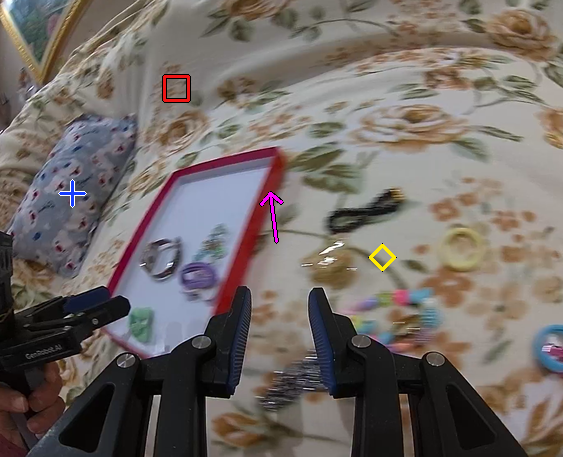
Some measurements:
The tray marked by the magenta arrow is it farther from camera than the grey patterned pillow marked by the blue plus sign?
no
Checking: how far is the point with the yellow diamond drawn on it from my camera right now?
0.197 metres
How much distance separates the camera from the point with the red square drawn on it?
0.552 metres
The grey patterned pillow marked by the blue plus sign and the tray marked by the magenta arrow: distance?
0.613 metres
